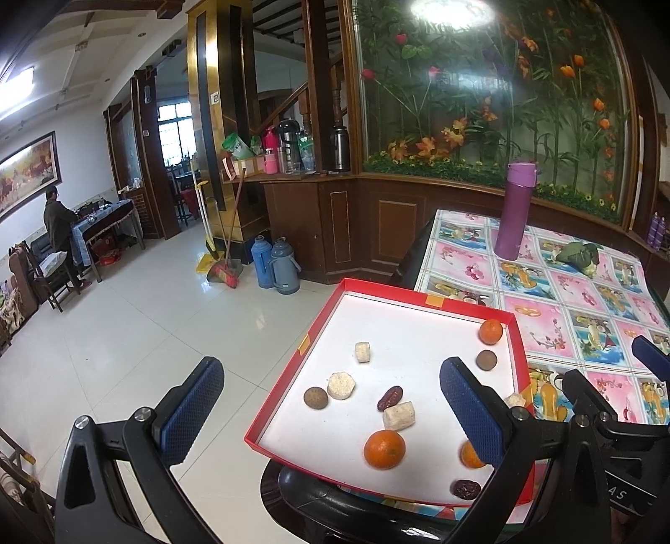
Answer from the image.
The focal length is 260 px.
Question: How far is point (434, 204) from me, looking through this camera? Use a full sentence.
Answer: The distance from the camera to point (434, 204) is 4.4 feet.

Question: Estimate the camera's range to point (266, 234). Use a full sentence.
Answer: The camera is separated from point (266, 234) by 6.8 feet.

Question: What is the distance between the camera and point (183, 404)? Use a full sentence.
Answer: The z-distance from the camera to point (183, 404) is 0.2 feet.

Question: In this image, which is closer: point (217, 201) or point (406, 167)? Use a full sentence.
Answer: Of point (406, 167) and point (217, 201), the one nearer the lens is point (406, 167).

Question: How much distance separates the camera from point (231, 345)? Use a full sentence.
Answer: Along the camera's viewing axis, point (231, 345) is 4.6 feet out.

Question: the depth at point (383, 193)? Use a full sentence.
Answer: Point (383, 193) has a depth from the camera of 4.8 feet.

